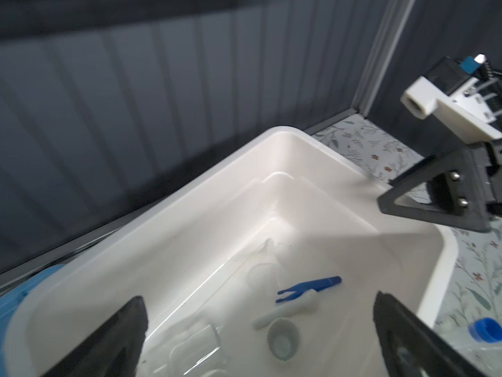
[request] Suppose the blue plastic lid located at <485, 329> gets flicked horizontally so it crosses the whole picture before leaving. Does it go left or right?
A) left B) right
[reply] A
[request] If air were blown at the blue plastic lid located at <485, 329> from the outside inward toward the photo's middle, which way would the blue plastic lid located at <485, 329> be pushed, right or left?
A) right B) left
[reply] B
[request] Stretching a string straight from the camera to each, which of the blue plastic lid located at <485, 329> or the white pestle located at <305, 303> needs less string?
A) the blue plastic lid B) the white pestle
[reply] A
